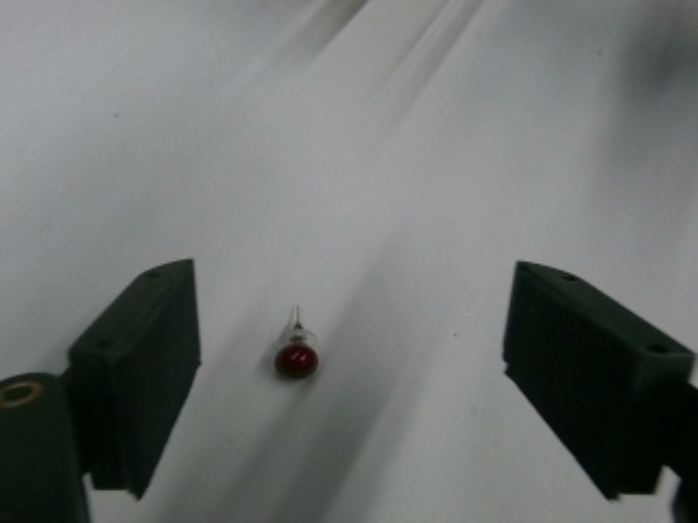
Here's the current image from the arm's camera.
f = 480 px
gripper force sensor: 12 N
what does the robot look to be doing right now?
probably lining up to grasp a small item
Please report the distance between the lens and the spot at pixel x=142, y=365. Report lengths in centimetres.
roughly 6.7 cm
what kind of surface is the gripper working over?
white, slightly creased sheet or cloth
Depth to the short metal stem seen at x=297, y=323, please. Report lengths in centimetres.
roughly 14.0 cm
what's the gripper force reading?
12 N
Estimate the distance between the camera and the spot at pixel x=131, y=70. Report lengths in centimetres.
roughly 15.7 cm
For this image, determine the depth of the spot at pixel x=531, y=378. Report lengths in centimetres.
roughly 9.3 cm
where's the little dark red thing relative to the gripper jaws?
It's lying on the white surface, in view between the two black jaws.
